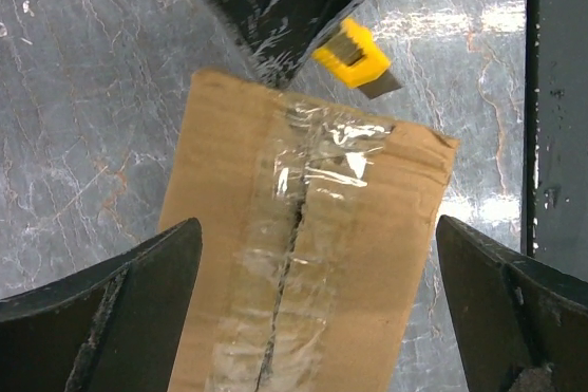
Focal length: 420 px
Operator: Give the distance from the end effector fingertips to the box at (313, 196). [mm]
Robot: 22 mm
